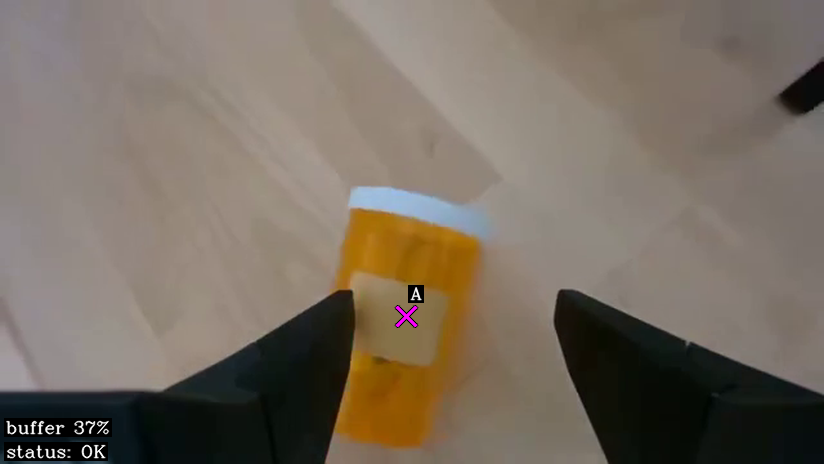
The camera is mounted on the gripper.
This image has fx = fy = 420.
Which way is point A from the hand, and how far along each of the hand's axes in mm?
13 millimeters left / 7 millimeters down / 5 millimeters forward

